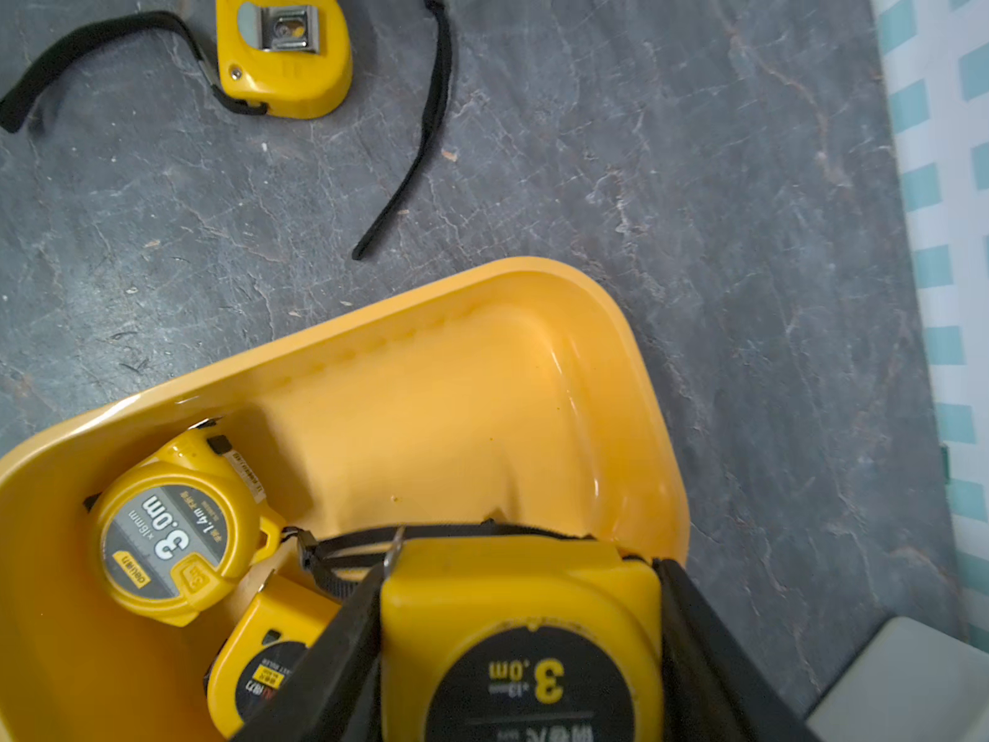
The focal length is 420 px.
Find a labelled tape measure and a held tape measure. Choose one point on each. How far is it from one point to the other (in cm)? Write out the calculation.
Labelled tape measure: pixel (173, 536), depth ≈ 16.4 cm
Held tape measure: pixel (528, 644), depth ≈ 7.5 cm
Gap in the image plane ≈ 14.0 cm
Depth gap = 16.4 - 7.5 = 8.9 cm
Distance = √(gap in the image plane² + depth gap²) = √(14.0² + 8.9²) = 16.6 cm
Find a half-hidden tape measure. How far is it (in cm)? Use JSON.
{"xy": [265, 665], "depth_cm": 17.8}
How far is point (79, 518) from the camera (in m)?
0.161
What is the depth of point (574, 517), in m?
0.244
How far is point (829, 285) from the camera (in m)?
0.299
